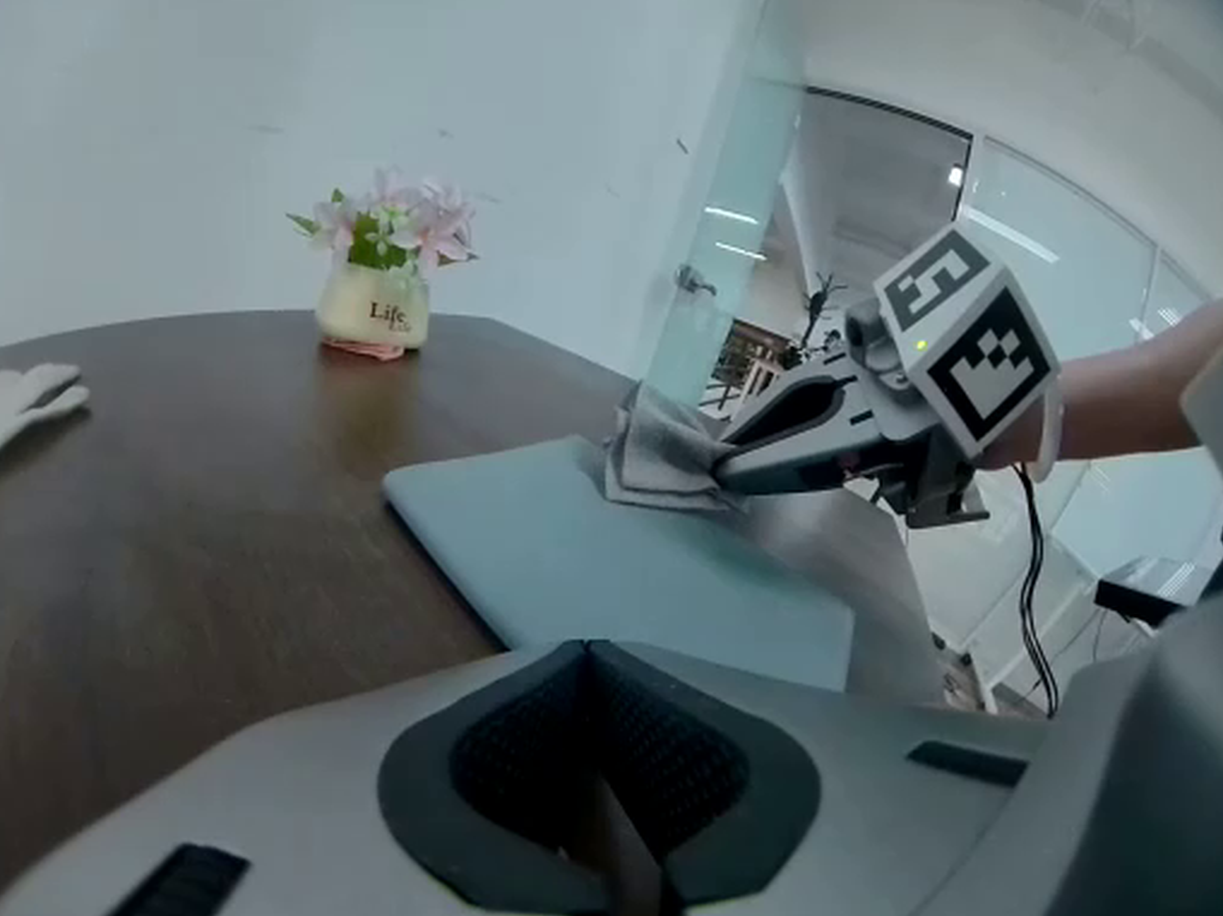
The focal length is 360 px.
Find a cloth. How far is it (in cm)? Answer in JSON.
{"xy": [664, 448], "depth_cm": 21.8}
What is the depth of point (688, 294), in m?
1.214
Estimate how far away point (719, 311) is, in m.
1.566
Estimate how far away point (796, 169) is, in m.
2.337
